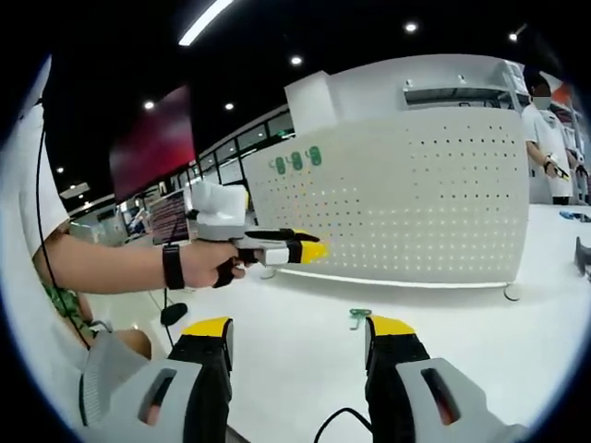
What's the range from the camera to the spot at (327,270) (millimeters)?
510mm or so.

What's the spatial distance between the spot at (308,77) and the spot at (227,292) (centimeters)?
About 302.5cm apart.

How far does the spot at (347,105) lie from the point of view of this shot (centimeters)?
Around 240.9cm.

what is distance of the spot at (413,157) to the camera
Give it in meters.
Roughly 0.303m from the viewpoint.

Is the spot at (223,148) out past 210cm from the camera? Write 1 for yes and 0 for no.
1

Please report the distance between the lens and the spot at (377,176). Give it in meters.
Depth: 0.356m.

